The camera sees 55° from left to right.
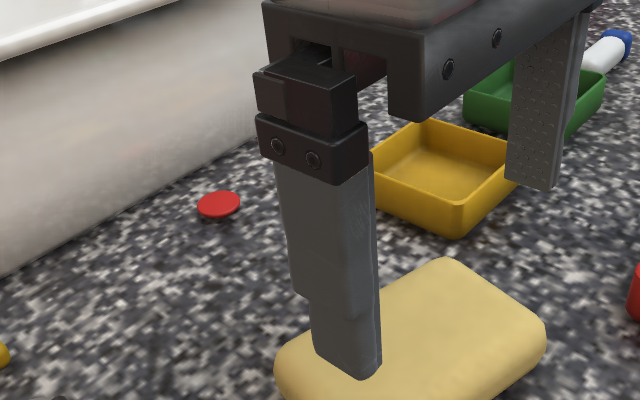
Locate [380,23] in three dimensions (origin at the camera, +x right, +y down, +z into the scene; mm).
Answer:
(12, -36, 125)

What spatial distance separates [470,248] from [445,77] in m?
0.233

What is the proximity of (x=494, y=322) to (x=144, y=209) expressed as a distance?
0.801ft

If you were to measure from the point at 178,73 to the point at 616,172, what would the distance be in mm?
293

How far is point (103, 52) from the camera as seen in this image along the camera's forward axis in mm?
353

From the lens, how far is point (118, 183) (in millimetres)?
391

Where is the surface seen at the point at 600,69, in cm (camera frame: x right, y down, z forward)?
(22.7, -10.6, 49.4)

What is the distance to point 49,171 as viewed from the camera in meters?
0.353

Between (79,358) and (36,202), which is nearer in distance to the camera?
(79,358)

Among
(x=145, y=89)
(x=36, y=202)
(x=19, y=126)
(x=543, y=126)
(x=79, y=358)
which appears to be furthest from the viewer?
(x=145, y=89)

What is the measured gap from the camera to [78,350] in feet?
1.008

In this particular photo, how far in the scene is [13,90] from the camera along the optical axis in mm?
322

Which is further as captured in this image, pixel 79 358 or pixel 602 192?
pixel 602 192

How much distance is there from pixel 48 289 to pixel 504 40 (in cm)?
29.7

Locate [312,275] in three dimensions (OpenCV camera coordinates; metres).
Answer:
(-0.002, 0.020, 0.160)

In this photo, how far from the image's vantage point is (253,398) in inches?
10.84

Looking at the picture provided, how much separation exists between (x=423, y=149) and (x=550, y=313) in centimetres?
16.5

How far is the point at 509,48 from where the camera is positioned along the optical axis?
148mm

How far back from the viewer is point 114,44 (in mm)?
356

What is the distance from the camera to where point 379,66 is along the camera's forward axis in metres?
0.147

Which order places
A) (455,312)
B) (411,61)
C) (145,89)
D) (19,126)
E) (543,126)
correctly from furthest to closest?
(145,89) → (19,126) → (455,312) → (543,126) → (411,61)

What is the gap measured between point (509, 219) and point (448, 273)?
9.8 centimetres

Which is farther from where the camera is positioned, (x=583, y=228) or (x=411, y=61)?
(x=583, y=228)
